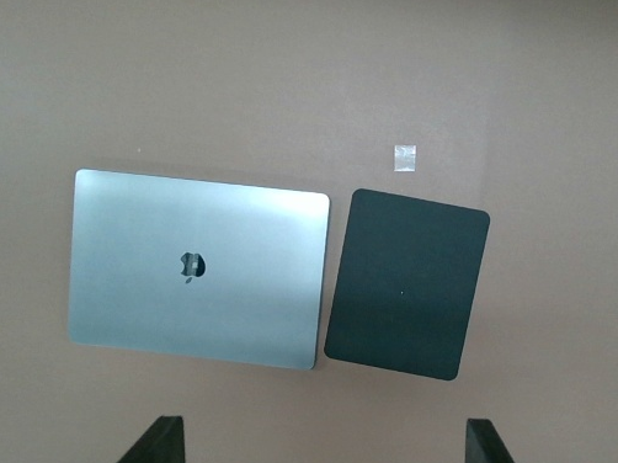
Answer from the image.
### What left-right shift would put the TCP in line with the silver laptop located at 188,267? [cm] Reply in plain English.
Measured left/right from the fingertips, the silver laptop located at 188,267 sits 19 cm to the left.

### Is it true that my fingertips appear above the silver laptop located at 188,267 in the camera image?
No.

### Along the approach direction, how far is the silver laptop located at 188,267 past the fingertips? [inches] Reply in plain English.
Measured along the approach axis, the fingertips are short of the silver laptop located at 188,267 by 16 in.

